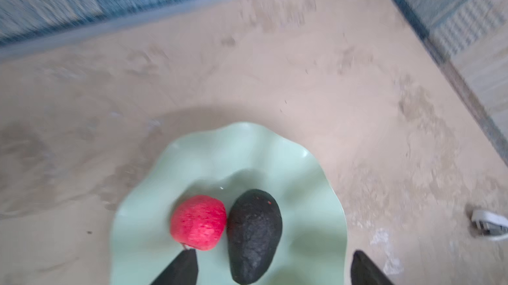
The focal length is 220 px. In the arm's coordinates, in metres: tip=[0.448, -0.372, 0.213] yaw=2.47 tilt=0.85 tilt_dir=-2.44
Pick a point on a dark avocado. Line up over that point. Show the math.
Dark avocado: at (254, 234)
Where the gripper would land: (240, 244)
Gap right in the image ≈ 0.013 m
Gap up in the image ≈ 0.009 m
Image right, in the arm's axes = (cos(yaw), sin(yaw)) = (cos(2.47), sin(2.47)) = (-0.783, 0.622)
Image up, in the arm's axes = (-sin(yaw), cos(yaw)) = (-0.622, -0.783)
Move = gap right × image right + gap up × image up = 0.013 × (-0.783, 0.622) + 0.009 × (-0.622, -0.783) = (-0.016, 0.001) m
Goal = tip + move = (0.448, -0.372) + (-0.016, 0.001) = (0.432, -0.371) m
Length of the move = √((-0.016)² + 0.001²) = 0.016 m
Lined up already (within 0.02 m)? 0.016 < 0.02, so yes
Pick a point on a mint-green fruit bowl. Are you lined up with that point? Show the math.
Mint-green fruit bowl: at (293, 169)
Where the gripper would land: (240, 244)
Gap right in the image ≈ 0.062 m
Gap up in the image ≈ 0.076 m
Image right, in the arm's axes = (cos(yaw), sin(yaw)) = (cos(2.47), sin(2.47)) = (-0.783, 0.622)
Image up, in the arm's axes = (-sin(yaw), cos(yaw)) = (-0.622, -0.783)
Move = gap right × image right + gap up × image up = 0.062 × (-0.783, 0.622) + 0.076 × (-0.622, -0.783) = (-0.096, -0.021) m
Goal = tip + move = (0.448, -0.372) + (-0.096, -0.021) = (0.352, -0.393) m
Length of the move = √((-0.096)² + (-0.021)²) = 0.098 m
Lined up (within 0.02 m)? 0.098 ≥ 0.02, so no
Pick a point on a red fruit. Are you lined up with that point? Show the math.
Red fruit: at (198, 221)
Where the gripper would land: (240, 244)
Gap right in the image ≈ -0.043 m
Gap up in the image ≈ 0.021 m
Image right, in the arm's axes = (cos(yaw), sin(yaw)) = (cos(2.47), sin(2.47)) = (-0.783, 0.622)
Image up, in the arm's axes = (-sin(yaw), cos(yaw)) = (-0.622, -0.783)
Move = gap right × image right + gap up × image up = -0.043 × (-0.783, 0.622) + 0.021 × (-0.622, -0.783) = (0.021, -0.043) m
Goal = tip + move = (0.448, -0.372) + (0.021, -0.043) = (0.469, -0.415) m
Length of the move = √(0.021² + (-0.043)²) = 0.048 m
Lined up (within 0.02 m)? 0.048 ≥ 0.02, so no
